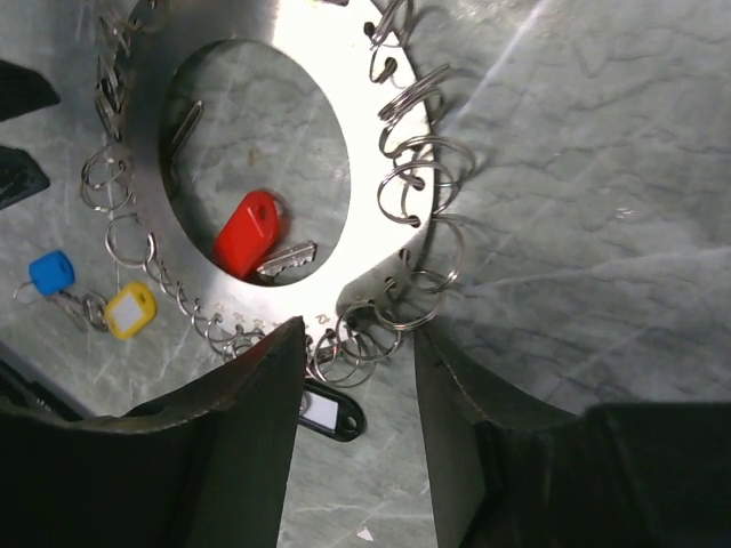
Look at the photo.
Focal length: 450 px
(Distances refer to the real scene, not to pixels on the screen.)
(1) Could you work out the distance between the point at [538, 42] and the point at [215, 506]?
Solution: Approx. 11.9 cm.
(2) Give me the range from the camera to the point at [471, 210].
Solution: Approx. 13.1 cm.
(3) Estimate the true distance between the point at [612, 161] and the point at [471, 210].
Solution: Approx. 3.8 cm.
(4) How far is the point at [360, 259] from the point at [400, 118]?
Solution: Approx. 4.8 cm.
(5) Distance of the point at [446, 140] from camera < 17 cm?
Solution: Yes.
